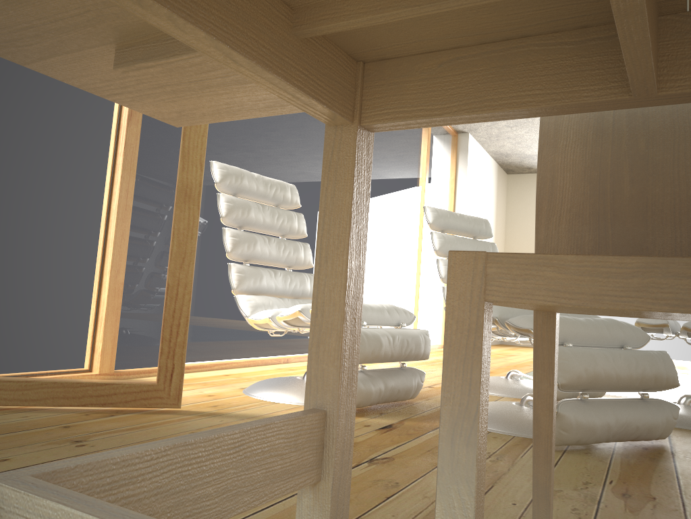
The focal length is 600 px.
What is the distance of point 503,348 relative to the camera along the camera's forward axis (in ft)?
24.2

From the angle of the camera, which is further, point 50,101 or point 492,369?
point 492,369

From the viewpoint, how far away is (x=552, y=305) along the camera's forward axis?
571 mm

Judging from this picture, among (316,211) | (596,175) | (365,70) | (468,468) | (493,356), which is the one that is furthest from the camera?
(493,356)

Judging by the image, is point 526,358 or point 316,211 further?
point 526,358

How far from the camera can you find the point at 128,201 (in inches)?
75.4

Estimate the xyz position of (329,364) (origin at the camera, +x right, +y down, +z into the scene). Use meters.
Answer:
(-0.02, 0.17, 0.81)

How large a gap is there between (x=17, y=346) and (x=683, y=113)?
1801 millimetres

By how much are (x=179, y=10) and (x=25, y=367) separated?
1582mm

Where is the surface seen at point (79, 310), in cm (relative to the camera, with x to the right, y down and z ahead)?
(-82, 21, 184)

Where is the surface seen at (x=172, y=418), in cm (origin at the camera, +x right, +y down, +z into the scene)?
(-52, 54, 181)

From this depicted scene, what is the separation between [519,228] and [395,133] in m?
3.94

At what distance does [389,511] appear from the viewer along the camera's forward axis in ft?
3.66

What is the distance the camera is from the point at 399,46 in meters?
0.79

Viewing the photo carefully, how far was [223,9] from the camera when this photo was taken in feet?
1.99

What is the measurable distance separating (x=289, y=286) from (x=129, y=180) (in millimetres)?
962

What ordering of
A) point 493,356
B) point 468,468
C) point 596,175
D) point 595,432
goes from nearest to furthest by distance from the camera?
1. point 468,468
2. point 596,175
3. point 595,432
4. point 493,356

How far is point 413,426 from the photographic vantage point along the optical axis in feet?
6.41

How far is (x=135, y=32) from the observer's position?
0.81 m

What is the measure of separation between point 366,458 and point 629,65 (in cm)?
118

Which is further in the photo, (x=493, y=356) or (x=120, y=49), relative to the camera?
(x=493, y=356)

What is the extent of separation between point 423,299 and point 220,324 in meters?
3.19

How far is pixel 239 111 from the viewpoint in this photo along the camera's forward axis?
1115 millimetres
